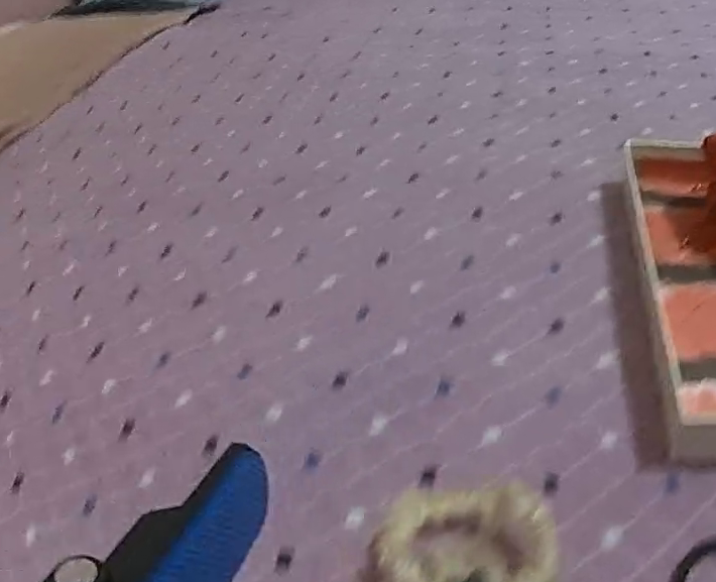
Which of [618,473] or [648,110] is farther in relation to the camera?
[648,110]

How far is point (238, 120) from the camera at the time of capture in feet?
1.940

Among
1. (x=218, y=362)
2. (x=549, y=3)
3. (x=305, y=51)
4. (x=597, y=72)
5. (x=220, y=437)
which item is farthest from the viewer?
(x=549, y=3)

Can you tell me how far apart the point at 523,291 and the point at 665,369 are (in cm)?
10.8

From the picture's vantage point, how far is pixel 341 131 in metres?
0.544

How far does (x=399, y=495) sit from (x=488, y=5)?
0.728 meters

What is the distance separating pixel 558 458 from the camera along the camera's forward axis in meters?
0.262

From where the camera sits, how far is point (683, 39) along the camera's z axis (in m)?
0.619

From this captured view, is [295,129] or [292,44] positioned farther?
[292,44]

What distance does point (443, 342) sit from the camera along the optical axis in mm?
329

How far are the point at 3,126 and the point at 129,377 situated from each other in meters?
0.517

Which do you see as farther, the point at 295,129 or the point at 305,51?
the point at 305,51

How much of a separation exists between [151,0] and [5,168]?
1.739 ft

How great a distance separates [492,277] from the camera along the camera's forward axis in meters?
0.362

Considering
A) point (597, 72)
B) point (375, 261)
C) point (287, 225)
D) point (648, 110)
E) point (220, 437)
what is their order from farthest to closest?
point (597, 72)
point (648, 110)
point (287, 225)
point (375, 261)
point (220, 437)

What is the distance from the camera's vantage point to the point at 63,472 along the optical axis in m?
0.296

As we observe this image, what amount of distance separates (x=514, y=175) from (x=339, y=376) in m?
0.216

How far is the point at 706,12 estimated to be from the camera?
701 mm

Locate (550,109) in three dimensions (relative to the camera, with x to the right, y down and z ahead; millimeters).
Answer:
(166, -161, 514)

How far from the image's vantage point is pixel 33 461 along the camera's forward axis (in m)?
0.305

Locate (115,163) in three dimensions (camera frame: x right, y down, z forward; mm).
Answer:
(-241, -117, 565)

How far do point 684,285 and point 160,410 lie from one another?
0.302 metres

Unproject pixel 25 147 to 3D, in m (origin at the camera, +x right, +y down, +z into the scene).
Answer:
(-0.407, -0.159, 0.655)
